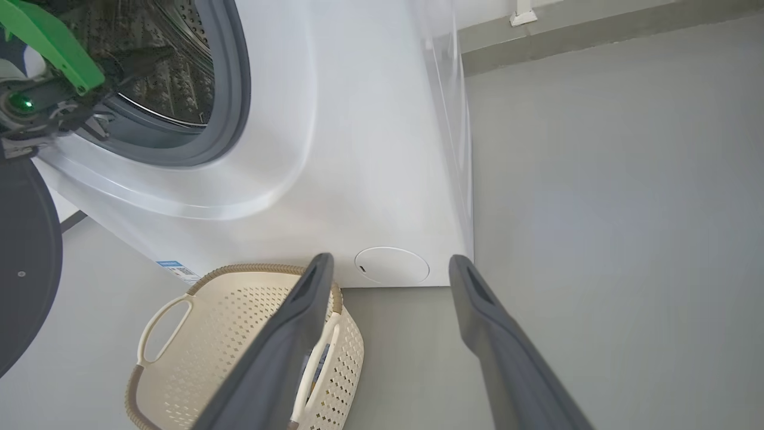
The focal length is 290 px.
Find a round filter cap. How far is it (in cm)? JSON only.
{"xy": [390, 266], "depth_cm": 40.6}
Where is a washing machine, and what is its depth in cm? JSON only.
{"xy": [357, 149], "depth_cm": 25.9}
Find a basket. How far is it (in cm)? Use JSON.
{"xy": [239, 334], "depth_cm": 50.1}
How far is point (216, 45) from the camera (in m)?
0.23
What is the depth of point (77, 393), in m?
0.56
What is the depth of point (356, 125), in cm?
24.1
